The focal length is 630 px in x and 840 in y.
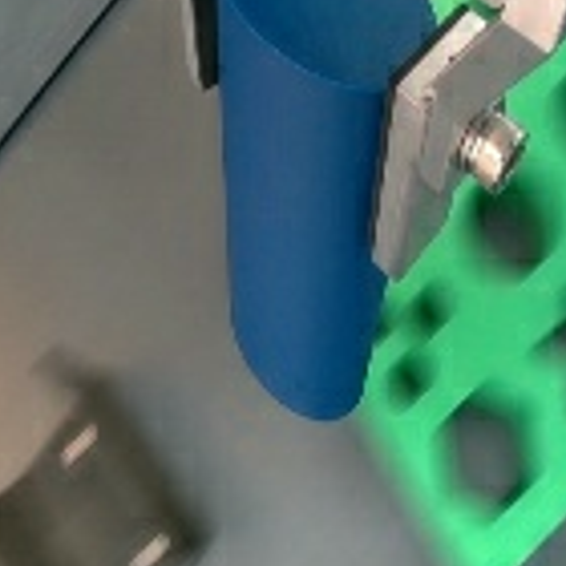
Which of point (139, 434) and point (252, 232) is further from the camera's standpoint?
point (139, 434)

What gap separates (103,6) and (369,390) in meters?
0.319

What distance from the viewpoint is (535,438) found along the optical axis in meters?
0.347

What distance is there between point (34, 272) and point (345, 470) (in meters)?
0.257

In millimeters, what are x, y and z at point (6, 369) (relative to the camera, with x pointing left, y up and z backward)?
(205, -48, -465)

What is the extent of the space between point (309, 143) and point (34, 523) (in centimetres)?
37.7

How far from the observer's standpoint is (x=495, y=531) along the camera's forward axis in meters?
0.342

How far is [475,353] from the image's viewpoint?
1.185 ft

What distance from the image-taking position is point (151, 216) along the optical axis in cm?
46.8

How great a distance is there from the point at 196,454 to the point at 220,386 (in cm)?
3.8

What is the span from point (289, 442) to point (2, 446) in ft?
0.688

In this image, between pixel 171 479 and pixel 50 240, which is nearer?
pixel 171 479

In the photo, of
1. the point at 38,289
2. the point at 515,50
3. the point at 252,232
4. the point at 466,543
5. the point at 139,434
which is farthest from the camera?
the point at 38,289

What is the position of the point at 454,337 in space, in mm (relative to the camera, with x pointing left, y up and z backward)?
(-99, -23, -365)

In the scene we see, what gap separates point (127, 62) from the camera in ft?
1.630

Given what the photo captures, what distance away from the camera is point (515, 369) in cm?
35.5

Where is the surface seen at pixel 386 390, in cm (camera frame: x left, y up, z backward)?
(-5.9, -4.6, -36.6)

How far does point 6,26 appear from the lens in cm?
47.9

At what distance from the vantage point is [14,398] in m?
0.460

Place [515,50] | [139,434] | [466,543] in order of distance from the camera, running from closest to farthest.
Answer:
[515,50] < [466,543] < [139,434]

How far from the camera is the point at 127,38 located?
501mm

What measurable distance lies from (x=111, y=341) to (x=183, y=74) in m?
0.163

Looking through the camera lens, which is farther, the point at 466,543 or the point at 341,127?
the point at 466,543
